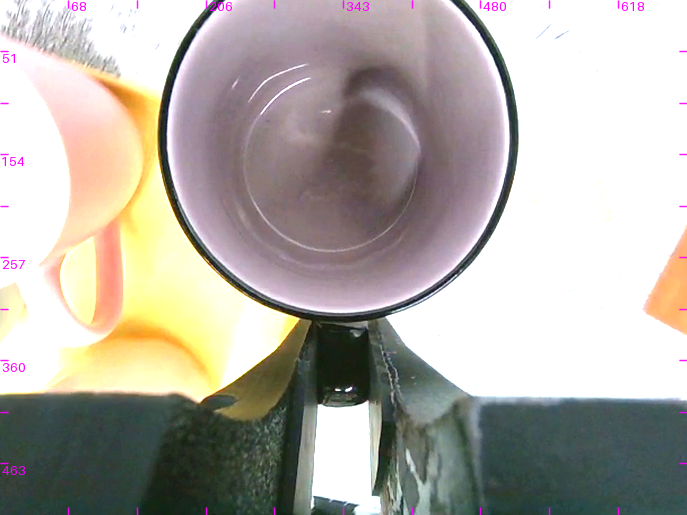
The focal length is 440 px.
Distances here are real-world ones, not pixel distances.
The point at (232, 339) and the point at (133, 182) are 4.1 in apart.
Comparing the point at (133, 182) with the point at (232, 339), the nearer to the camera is the point at (133, 182).
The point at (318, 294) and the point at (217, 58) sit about 2.6 in from each other.
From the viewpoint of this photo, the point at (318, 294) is 4.8 in away.
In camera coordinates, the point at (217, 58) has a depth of 4.5 in.
